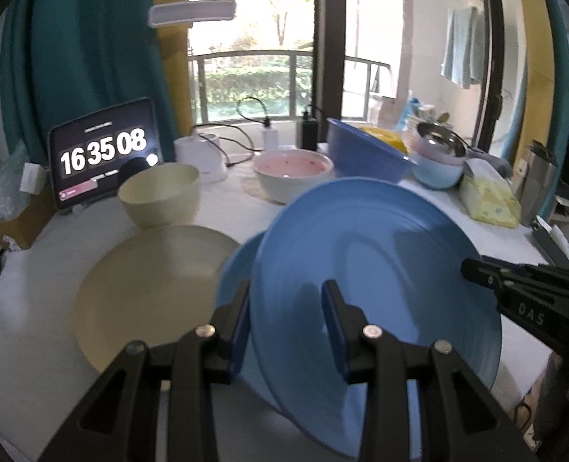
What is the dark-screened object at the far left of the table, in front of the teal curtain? A screen showing the time
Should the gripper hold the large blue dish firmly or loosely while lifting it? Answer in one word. Firmly
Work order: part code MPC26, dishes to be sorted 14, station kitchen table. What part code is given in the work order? The part code is MPC26.
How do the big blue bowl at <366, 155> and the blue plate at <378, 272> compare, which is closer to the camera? blue plate
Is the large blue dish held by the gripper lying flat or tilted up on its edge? It is tilted up on its edge.
